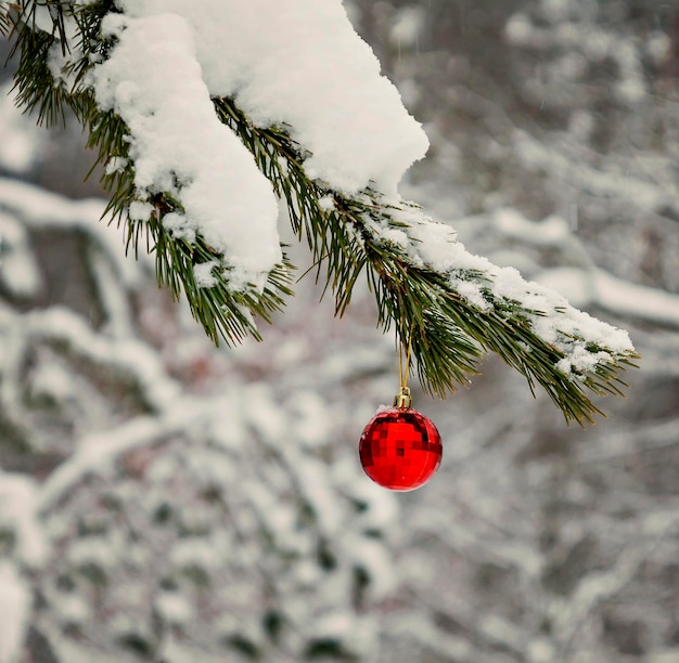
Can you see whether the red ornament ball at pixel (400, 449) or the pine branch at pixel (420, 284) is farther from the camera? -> The red ornament ball
